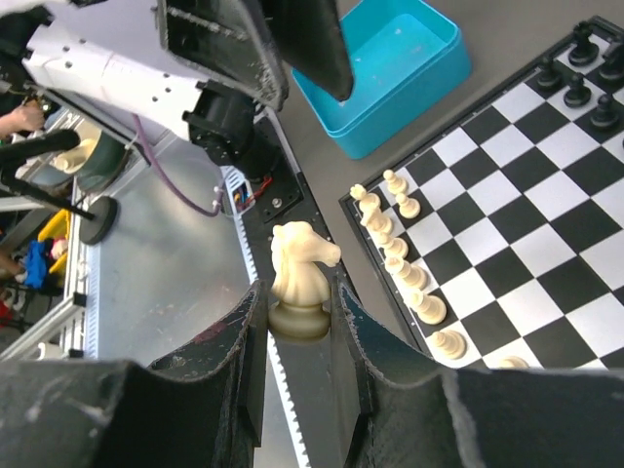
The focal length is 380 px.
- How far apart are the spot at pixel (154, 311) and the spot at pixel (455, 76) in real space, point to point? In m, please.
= 0.545
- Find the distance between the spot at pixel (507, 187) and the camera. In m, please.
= 0.354
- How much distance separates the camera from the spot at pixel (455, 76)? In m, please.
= 0.443
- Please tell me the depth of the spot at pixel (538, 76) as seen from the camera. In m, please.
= 0.376
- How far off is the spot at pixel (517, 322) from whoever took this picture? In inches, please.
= 12.2
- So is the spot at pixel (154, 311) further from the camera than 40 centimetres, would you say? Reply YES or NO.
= YES
